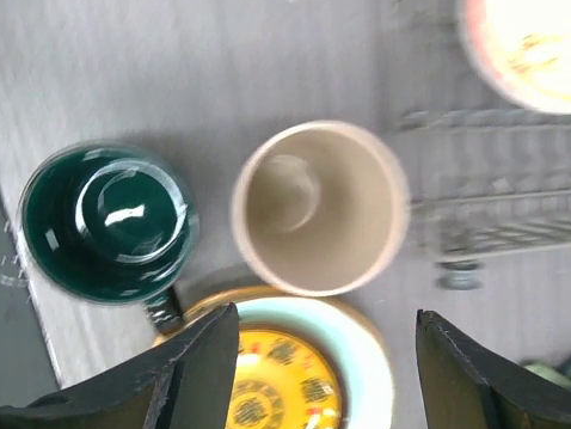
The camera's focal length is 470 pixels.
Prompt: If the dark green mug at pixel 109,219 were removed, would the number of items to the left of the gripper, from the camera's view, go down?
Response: Yes.

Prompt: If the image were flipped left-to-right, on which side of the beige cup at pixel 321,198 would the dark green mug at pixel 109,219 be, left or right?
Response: Right.

